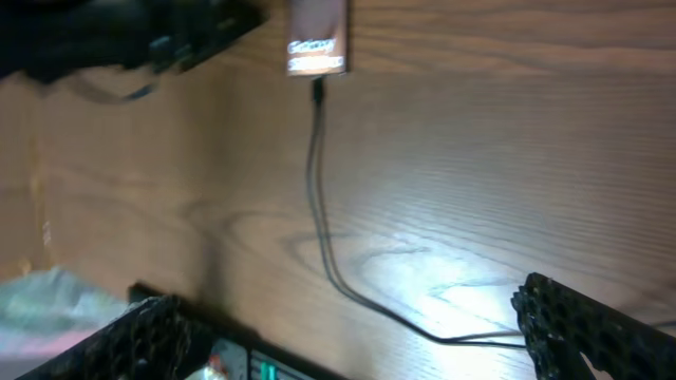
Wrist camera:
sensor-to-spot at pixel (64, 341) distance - 91.4 centimeters
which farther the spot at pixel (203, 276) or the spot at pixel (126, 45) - the spot at pixel (203, 276)
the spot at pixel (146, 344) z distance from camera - 8.3 centimeters
